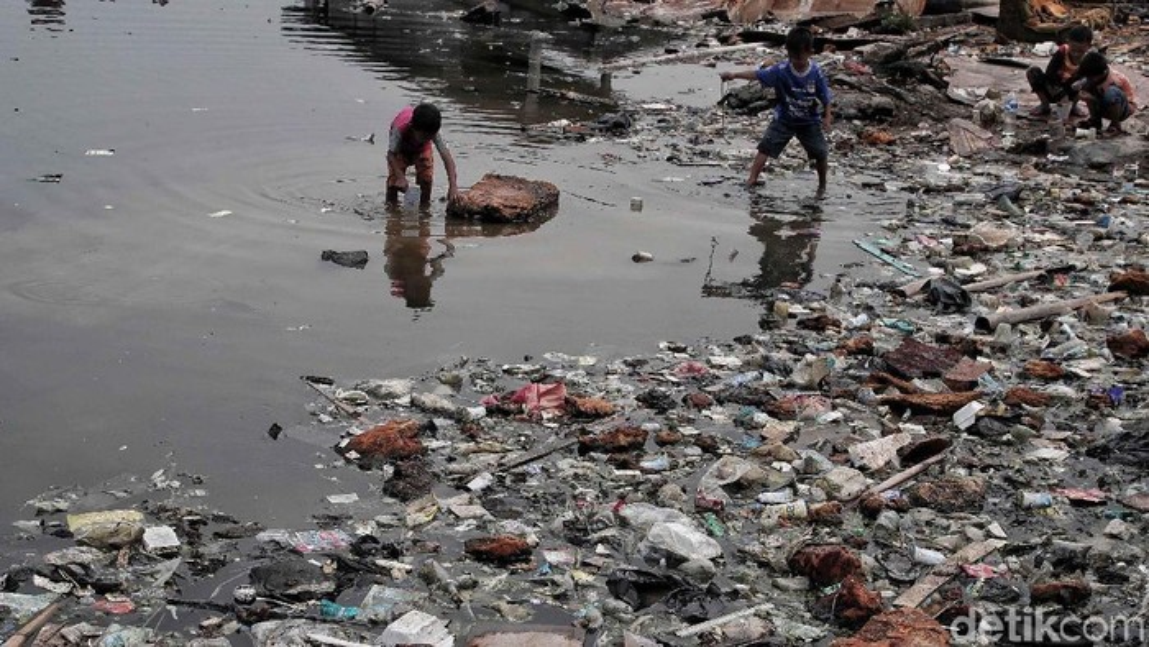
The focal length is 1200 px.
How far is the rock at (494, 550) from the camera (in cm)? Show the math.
Edge pixels: (464, 550), (532, 550)
Real size ≈ 23.6 cm
Apparent size = 532 - 464 = 68 px
Depth = focal length × real size / apparent size = 1200 × 23.6 / 68 = 416.5 cm
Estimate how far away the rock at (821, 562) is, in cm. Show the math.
Edge pixels: (788, 565), (862, 565)
Real size ≈ 24.9 cm
Apparent size = 862 - 788 = 74 px
Depth = focal length × real size / apparent size = 1200 × 24.9 / 74 = 403.8 cm
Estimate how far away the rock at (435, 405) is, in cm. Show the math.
Edge pixels: (410, 399), (459, 412)
Real size ≈ 22.5 cm
Apparent size = √((459 - 410)² + (412 - 399)²) = 51 px
Depth = focal length × real size / apparent size = 1200 × 22.5 / 51 = 529.4 cm
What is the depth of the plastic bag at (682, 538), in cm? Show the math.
Edge pixels: (647, 531), (721, 554)
Real size ≈ 27.0 cm
Apparent size = √((721 - 647)² + (554 - 531)²) = 77 px
Depth = focal length × real size / apparent size = 1200 × 27.0 / 77 = 420.8 cm
